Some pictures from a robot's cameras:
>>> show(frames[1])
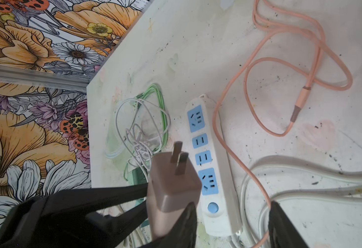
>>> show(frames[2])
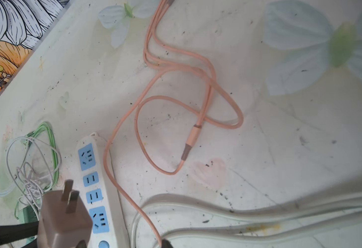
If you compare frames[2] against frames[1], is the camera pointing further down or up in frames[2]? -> up
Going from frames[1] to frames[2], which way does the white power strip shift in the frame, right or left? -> left
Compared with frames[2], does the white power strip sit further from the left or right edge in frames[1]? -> left
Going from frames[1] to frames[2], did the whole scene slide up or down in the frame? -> down
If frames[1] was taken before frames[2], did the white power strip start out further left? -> no
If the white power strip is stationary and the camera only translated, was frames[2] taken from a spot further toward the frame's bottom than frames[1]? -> no
